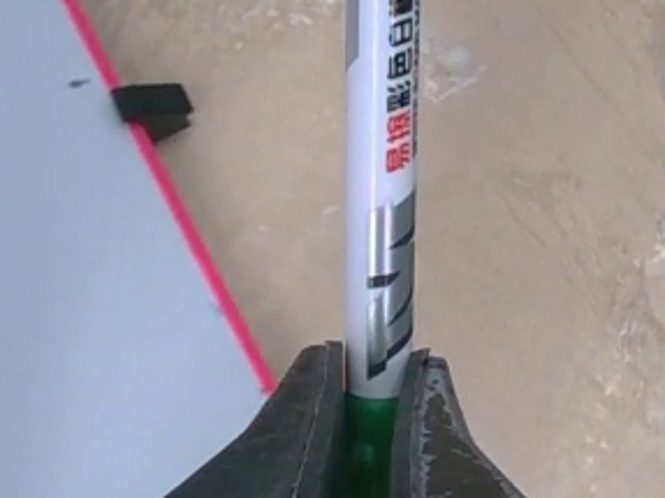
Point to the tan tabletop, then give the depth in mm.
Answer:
(589,225), 419 mm

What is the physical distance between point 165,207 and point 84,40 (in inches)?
2.79

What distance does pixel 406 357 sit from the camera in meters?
0.145

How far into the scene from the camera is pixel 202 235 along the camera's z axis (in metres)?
0.402

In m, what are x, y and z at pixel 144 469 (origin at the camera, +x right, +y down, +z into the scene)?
(-0.059, 0.070, 0.329)

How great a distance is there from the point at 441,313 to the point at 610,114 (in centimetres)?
11.8

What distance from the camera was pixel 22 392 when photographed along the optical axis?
1.040ft

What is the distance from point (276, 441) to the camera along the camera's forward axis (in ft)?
0.348

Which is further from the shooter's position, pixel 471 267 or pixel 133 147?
pixel 471 267

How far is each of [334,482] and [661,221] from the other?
0.348 metres

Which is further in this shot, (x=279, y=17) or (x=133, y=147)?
(x=279, y=17)

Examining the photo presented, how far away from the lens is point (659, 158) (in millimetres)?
428

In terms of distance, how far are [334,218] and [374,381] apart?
269 mm

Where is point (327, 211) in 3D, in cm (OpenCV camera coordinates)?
(-0.1, -1.5, 40.9)

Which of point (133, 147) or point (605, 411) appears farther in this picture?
point (605, 411)

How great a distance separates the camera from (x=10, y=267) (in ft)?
1.086

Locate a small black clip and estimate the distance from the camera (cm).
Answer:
(158,107), 38.0 cm

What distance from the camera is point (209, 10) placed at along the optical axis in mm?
419

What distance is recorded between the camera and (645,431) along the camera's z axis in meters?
0.406
